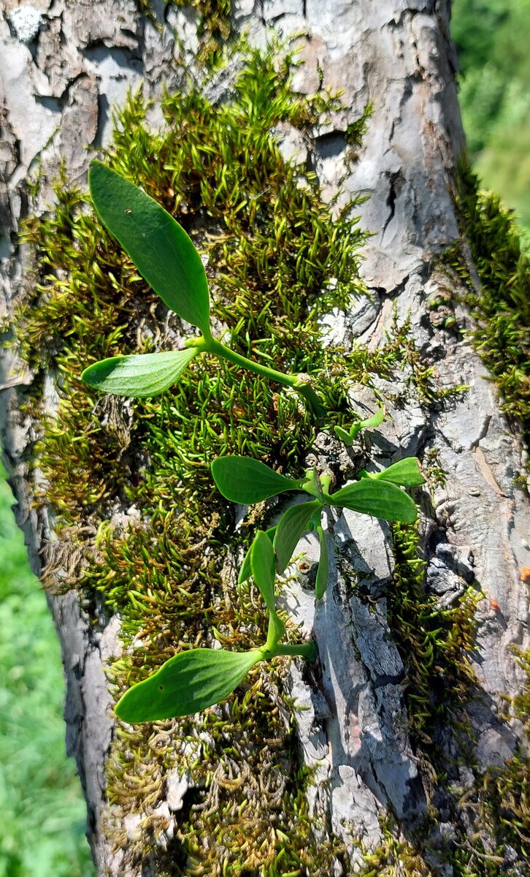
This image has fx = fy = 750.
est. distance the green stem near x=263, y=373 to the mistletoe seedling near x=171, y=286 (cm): 2.8
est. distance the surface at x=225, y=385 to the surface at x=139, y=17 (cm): 9.7
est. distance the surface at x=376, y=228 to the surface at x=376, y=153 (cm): 1.8
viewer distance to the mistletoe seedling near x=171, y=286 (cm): 13.4
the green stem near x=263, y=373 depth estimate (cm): 15.1
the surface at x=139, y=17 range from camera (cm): 18.6
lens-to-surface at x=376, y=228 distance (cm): 17.2
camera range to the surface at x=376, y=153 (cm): 17.4
